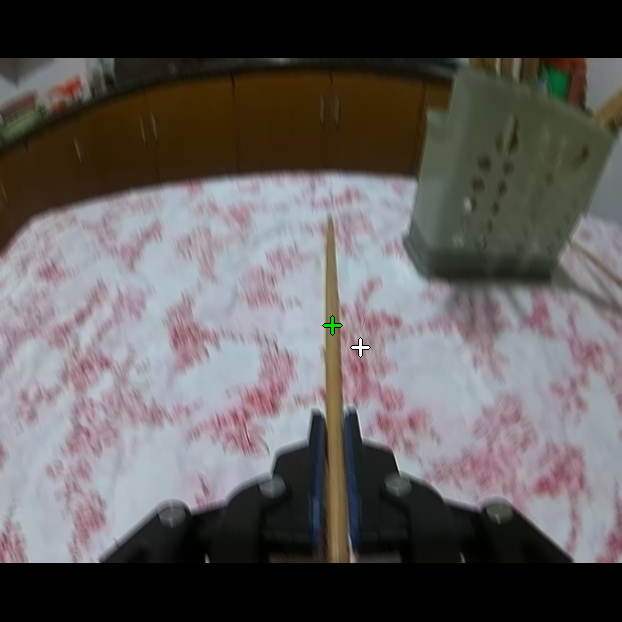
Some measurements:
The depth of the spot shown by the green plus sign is 16 cm.
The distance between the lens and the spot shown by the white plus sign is 17 cm.
